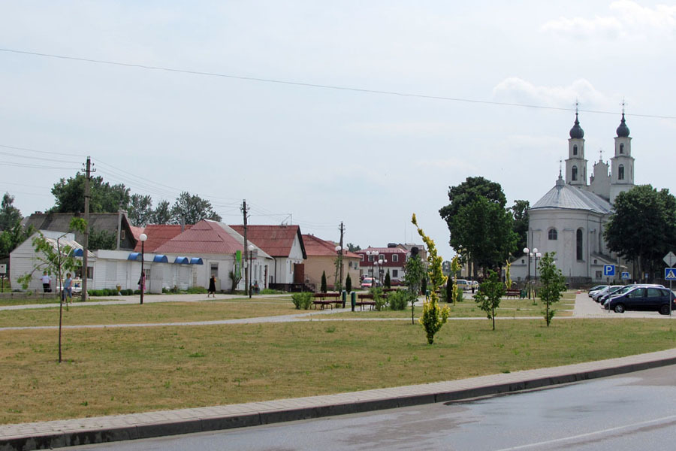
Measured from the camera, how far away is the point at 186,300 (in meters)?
44.9

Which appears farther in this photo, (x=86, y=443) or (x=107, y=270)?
(x=107, y=270)

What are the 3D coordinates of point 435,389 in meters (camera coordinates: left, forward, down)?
(-1.50, 11.58, 2.54)

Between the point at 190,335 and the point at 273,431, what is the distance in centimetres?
1186

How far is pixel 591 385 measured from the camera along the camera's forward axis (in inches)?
516

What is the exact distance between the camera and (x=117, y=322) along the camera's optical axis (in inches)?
988

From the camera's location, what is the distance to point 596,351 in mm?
17516

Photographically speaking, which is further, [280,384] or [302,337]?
[302,337]

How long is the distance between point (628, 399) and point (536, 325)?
15.2m

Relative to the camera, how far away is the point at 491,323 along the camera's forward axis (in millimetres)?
26781

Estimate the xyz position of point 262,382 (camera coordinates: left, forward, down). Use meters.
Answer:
(1.23, 12.17, 2.56)

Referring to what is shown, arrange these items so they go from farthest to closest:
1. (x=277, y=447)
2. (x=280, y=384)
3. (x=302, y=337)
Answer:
(x=302, y=337), (x=280, y=384), (x=277, y=447)

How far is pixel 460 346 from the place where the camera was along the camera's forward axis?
18.5 m

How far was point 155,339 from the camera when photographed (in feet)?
63.1

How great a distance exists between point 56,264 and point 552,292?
1656 centimetres

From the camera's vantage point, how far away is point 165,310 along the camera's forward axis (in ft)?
110

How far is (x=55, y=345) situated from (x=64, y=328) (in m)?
4.76

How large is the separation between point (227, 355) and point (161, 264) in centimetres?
4157

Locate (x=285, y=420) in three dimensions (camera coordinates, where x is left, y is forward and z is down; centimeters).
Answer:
(69, 973, 253)

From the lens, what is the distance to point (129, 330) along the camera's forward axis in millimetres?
21766

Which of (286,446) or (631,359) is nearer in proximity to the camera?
(286,446)

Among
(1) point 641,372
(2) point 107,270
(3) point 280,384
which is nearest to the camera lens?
(3) point 280,384

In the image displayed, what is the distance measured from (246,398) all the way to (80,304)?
27.9 m
